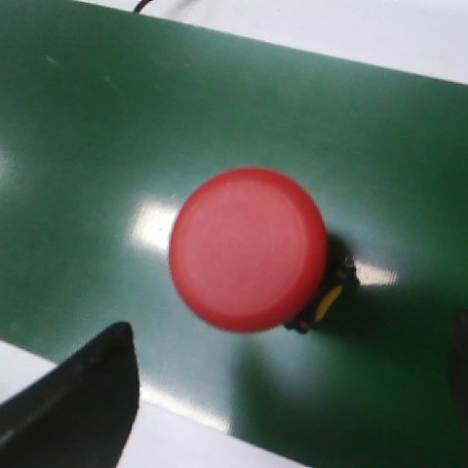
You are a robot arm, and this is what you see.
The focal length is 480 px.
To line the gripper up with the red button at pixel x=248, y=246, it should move 1 centimeter to the left and 3 centimeters up.
